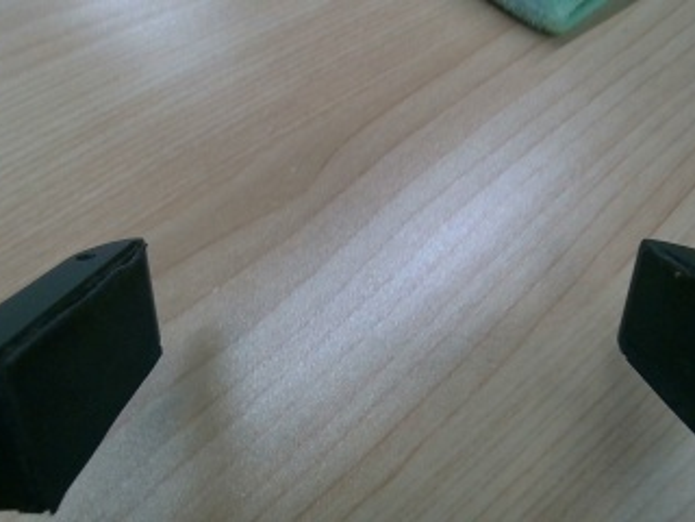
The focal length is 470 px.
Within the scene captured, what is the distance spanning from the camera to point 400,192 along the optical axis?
0.13 m

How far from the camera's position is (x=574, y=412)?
10.2 centimetres

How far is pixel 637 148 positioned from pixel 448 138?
5.4 centimetres

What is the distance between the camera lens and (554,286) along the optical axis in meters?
0.12

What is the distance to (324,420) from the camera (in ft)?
0.34

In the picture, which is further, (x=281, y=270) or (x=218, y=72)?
(x=218, y=72)

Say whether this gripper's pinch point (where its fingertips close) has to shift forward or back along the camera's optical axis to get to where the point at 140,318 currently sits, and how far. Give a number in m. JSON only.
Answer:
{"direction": "back", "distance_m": 0.041}

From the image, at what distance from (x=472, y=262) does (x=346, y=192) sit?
1.50 inches

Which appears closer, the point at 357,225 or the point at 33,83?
the point at 357,225

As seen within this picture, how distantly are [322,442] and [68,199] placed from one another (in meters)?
0.09

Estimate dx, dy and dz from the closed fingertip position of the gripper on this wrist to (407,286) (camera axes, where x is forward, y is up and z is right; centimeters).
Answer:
(0.5, -0.4, 0.2)

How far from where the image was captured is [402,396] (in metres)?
0.10

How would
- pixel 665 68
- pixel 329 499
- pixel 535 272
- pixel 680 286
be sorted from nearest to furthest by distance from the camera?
pixel 680 286
pixel 329 499
pixel 535 272
pixel 665 68

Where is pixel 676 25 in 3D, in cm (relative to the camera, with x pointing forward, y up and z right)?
(15.3, 7.9, 11.0)

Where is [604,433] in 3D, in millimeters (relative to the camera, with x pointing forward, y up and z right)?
(100, -37, 56)

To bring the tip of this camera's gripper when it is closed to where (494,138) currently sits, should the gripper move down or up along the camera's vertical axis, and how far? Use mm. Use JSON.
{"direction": "up", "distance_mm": 37}

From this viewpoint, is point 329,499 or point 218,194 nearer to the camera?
point 329,499

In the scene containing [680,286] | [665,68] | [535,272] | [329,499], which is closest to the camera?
[680,286]

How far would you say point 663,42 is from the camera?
150 millimetres

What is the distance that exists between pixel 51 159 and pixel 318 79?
81mm

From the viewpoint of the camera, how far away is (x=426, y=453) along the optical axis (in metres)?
0.10

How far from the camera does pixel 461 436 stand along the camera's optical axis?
0.331ft

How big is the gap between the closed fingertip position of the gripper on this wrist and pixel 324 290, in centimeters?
1.9

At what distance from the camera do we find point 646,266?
65 millimetres

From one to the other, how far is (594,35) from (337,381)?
0.14 metres

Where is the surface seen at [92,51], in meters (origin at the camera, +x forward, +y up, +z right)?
(0.154, 0.068, -0.083)

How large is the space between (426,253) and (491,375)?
33 millimetres
